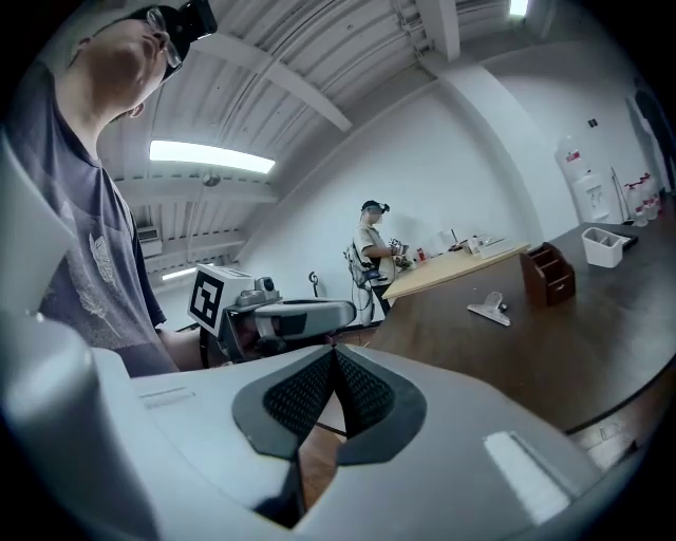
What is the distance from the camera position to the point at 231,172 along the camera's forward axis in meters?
1.860

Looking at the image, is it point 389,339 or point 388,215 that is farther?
point 388,215

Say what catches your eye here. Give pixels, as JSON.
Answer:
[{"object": "clip", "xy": [487, 308]}]

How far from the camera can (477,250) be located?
0.871 meters

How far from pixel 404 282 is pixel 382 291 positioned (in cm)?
29.8

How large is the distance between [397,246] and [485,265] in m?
0.731

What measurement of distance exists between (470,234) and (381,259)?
107.1 cm

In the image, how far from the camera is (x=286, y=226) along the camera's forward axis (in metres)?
2.747

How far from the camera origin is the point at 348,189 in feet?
6.640

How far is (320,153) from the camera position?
1995mm

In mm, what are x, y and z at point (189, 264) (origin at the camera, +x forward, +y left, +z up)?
(3278, 3807, 74)

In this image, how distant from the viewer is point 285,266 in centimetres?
300.4

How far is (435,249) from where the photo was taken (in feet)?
5.167

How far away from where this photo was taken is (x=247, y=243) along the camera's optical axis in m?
3.477

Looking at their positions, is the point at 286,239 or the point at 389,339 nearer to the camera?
the point at 389,339

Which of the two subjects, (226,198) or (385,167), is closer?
(385,167)

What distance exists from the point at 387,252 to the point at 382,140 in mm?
1464

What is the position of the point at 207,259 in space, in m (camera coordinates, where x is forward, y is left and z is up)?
(3.736, 3.586, 0.227)
